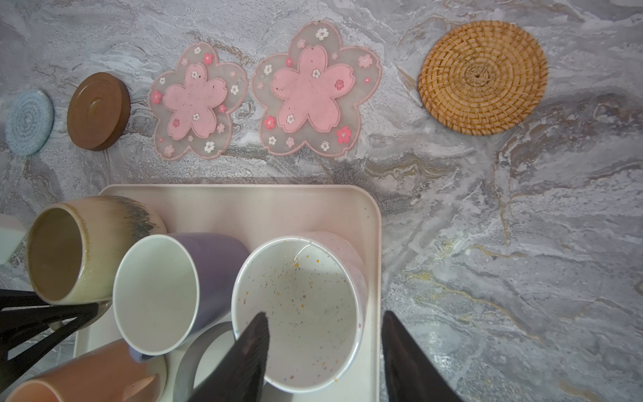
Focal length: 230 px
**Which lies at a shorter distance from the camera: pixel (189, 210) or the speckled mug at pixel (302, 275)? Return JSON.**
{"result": "speckled mug at pixel (302, 275)"}

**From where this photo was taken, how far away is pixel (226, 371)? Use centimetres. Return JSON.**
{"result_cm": 6.5}

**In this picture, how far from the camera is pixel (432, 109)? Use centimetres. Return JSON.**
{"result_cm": 22.4}

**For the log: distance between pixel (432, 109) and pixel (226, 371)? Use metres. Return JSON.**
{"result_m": 0.244}

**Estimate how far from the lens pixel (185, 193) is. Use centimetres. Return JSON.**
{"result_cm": 28.6}

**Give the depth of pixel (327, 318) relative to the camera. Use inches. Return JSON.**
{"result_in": 8.7}

